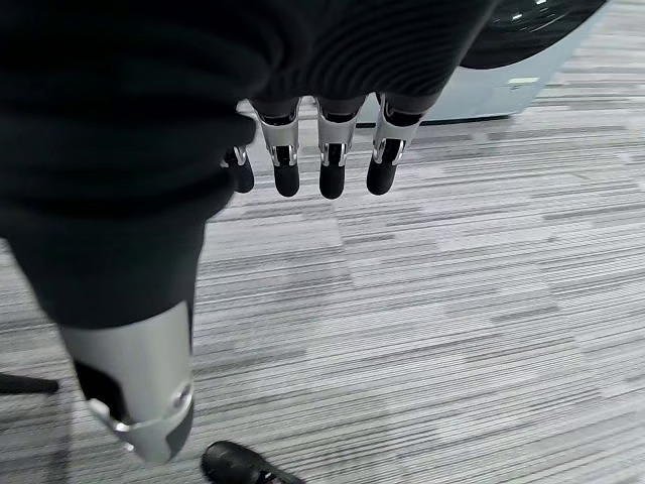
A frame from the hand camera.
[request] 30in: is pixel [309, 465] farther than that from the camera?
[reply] no
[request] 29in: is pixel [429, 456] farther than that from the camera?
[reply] no
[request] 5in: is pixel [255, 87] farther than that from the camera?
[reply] no
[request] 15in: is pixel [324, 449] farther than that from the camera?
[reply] yes
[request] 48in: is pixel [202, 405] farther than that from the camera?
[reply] no
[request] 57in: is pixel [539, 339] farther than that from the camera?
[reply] no
